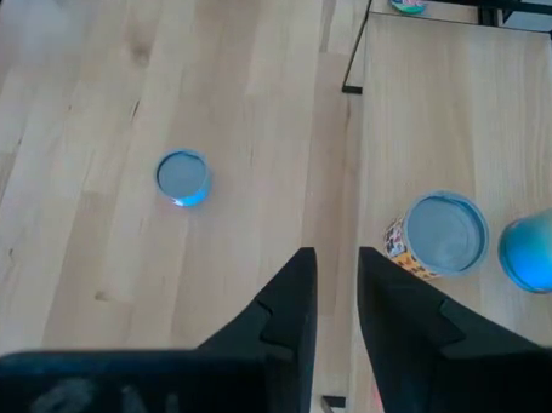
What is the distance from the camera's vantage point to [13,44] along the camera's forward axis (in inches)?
22.40

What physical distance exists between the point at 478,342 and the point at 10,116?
2.075ft

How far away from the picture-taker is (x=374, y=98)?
1.241ft

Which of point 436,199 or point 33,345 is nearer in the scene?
point 436,199

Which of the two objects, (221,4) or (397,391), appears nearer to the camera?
(397,391)

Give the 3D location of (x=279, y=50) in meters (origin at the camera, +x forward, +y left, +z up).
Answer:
(0.568, -0.006, 0.229)

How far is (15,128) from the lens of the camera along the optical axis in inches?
20.93

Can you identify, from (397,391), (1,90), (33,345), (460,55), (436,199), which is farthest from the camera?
(1,90)

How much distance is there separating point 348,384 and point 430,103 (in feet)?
0.886

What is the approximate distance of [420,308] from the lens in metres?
0.069

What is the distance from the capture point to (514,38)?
1.303ft

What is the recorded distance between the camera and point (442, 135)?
0.368 meters

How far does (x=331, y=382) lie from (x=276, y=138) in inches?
12.26

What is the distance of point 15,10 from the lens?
0.586m

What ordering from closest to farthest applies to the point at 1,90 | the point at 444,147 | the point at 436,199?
the point at 436,199 → the point at 444,147 → the point at 1,90

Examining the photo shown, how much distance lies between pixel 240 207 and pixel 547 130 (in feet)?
1.142

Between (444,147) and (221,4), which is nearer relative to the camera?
(444,147)

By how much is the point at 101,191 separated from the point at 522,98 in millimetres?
496

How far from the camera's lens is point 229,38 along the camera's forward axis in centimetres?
57.4

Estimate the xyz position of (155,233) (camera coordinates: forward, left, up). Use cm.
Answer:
(49.3, 14.8, -3.3)

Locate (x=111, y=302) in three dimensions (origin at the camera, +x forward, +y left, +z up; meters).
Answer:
(0.470, 0.194, -0.113)

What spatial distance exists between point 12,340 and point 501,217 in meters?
0.538

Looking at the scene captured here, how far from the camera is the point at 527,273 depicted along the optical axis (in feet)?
1.014
